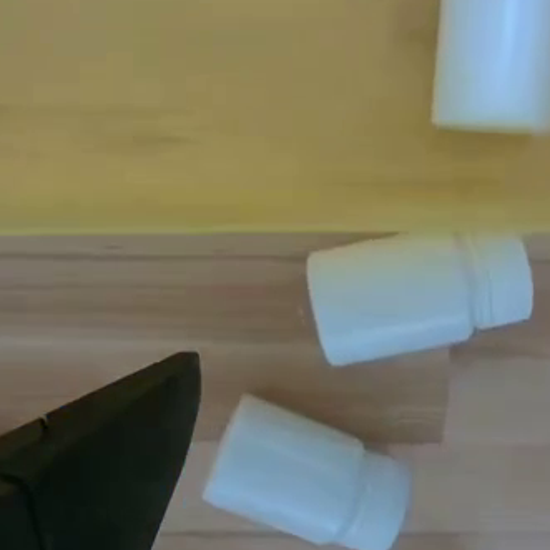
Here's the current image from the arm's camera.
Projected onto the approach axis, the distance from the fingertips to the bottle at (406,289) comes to 6.2 cm.
